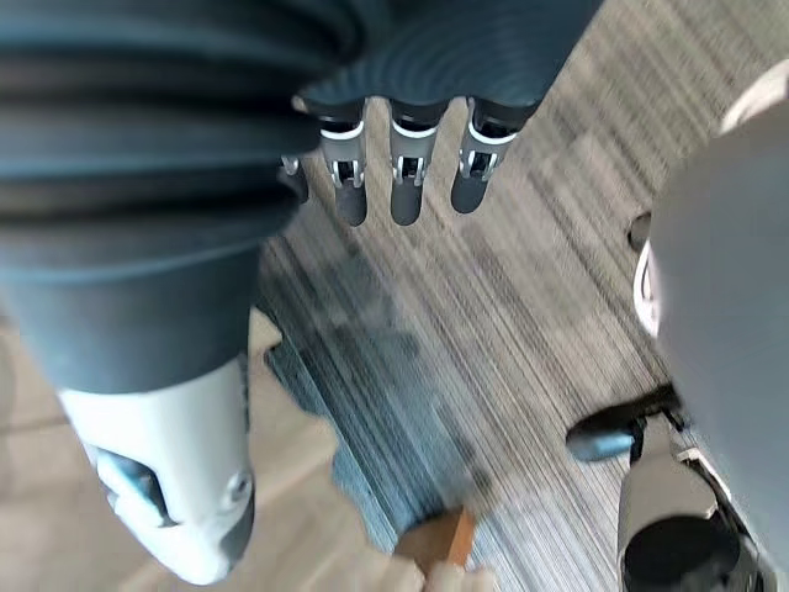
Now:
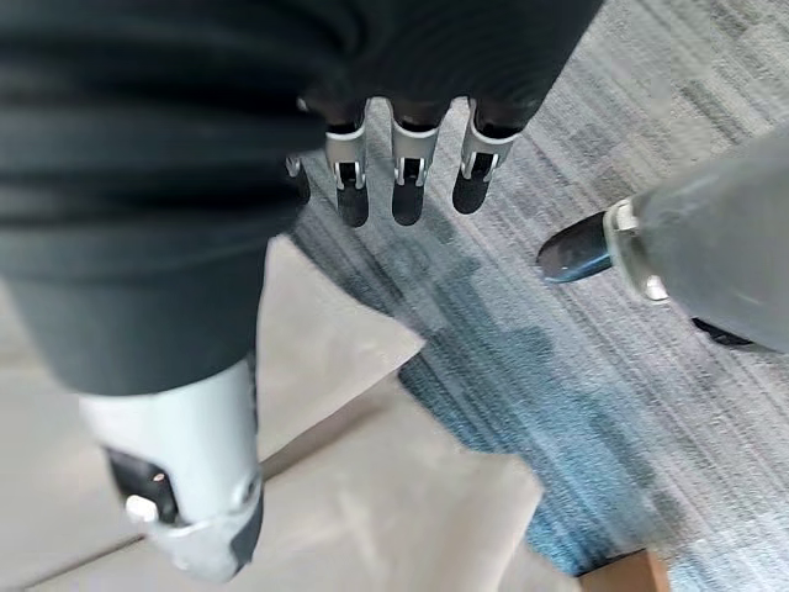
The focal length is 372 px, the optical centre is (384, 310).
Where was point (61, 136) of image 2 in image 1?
on the gripper
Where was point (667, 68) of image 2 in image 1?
[609, 125]
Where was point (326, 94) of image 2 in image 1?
on the gripper
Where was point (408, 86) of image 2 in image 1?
on the gripper
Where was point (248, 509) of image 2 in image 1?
on the gripper
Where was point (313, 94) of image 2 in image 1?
on the gripper
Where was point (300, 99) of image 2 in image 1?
on the gripper
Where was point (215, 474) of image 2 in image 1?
on the gripper
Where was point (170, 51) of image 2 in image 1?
on the gripper
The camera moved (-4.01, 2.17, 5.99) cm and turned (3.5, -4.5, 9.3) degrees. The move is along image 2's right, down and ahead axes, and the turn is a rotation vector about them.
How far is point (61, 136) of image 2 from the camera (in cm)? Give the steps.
In image 1: it moves with the camera, so can't triangulate
Depth by eye ≈ 4.0 cm
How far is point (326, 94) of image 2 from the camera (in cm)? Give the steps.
In image 1: it moves with the camera, so can't triangulate
Depth by eye ≈ 6.2 cm
